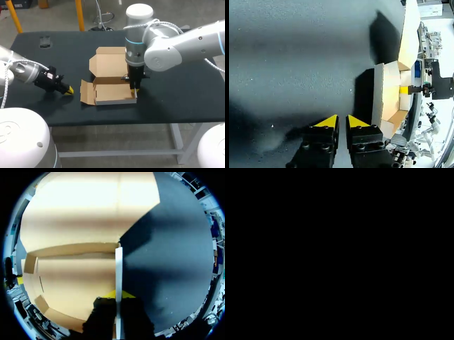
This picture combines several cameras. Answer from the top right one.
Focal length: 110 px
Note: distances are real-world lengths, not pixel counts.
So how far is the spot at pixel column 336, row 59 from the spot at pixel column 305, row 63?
41 mm

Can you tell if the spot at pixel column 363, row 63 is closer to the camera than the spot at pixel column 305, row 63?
no

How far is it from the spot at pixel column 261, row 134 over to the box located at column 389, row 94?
265 mm

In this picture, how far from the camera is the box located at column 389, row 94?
256 mm

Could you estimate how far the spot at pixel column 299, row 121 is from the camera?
96 mm

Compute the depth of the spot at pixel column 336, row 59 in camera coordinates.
125 mm

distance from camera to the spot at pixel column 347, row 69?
140 mm

